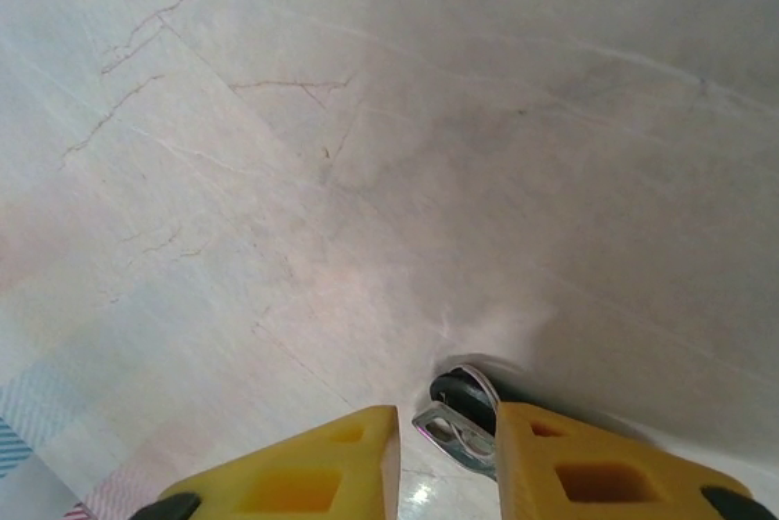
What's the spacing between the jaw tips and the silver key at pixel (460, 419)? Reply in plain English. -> Roughly 1.4 centimeters.
